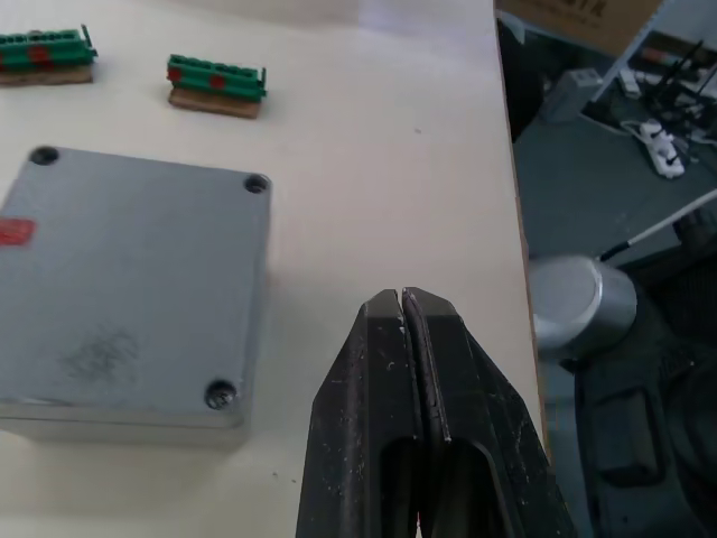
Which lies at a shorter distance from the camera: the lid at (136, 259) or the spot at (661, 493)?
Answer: the lid at (136, 259)
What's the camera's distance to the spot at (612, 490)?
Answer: 0.276 meters
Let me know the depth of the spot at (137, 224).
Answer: 0.124 meters
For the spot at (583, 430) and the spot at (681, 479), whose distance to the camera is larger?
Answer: the spot at (583, 430)
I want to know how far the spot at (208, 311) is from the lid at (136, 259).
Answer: 0.025 meters
